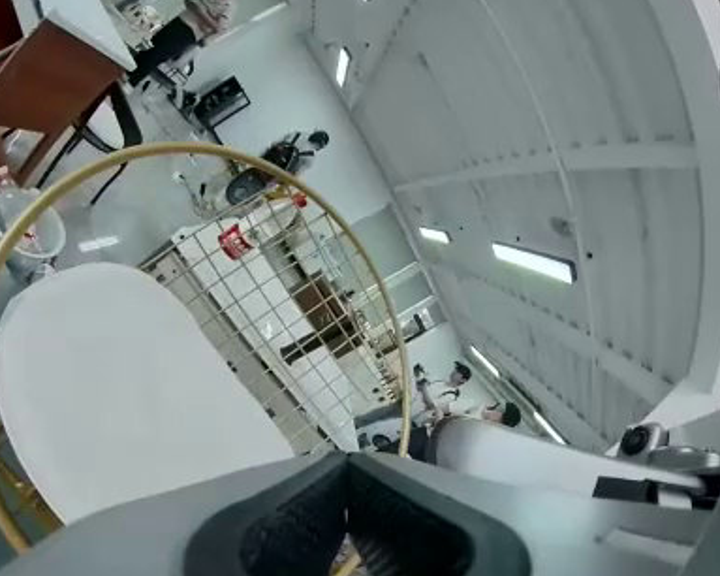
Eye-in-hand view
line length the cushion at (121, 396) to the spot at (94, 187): 1.87 m
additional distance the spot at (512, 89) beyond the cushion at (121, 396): 1.71 m
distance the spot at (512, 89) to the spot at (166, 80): 4.59 m
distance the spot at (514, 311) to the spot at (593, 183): 2.46 m
